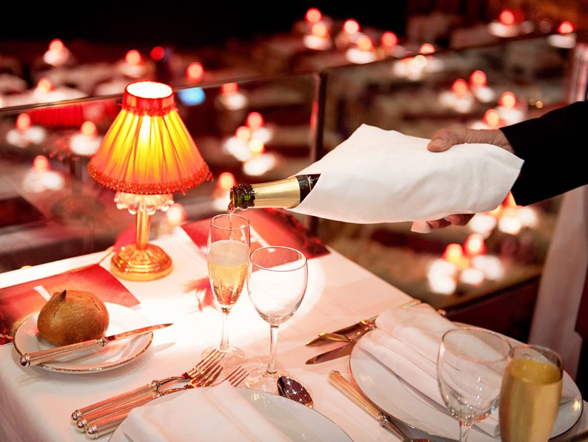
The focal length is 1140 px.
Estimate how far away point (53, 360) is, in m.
1.420
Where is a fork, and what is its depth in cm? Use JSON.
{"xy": [124, 410], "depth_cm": 134.7}
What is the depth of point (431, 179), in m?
1.403
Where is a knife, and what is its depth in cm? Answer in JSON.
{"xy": [83, 346], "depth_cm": 143.0}
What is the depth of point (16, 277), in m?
1.663
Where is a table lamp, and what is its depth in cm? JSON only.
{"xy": [147, 170], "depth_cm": 164.2}
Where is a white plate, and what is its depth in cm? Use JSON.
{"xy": [266, 406], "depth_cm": 134.3}
